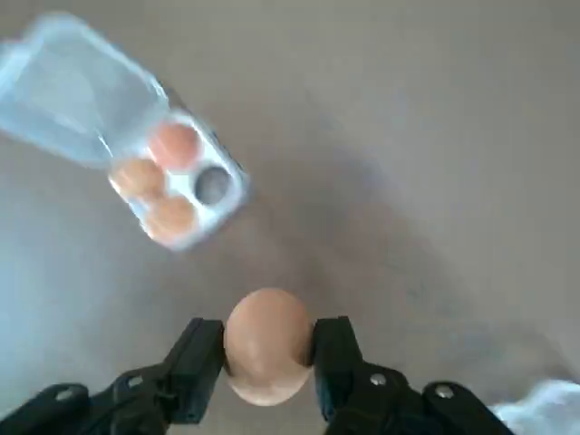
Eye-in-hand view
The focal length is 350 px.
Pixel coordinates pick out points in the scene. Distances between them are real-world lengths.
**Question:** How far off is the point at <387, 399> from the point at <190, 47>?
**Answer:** 34.4 cm

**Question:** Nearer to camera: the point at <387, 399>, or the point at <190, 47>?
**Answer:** the point at <387, 399>

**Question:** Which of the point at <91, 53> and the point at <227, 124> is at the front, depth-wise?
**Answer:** the point at <91, 53>

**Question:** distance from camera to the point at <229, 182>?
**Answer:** 32.7 cm

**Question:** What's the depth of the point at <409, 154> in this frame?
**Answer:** 31.2 cm

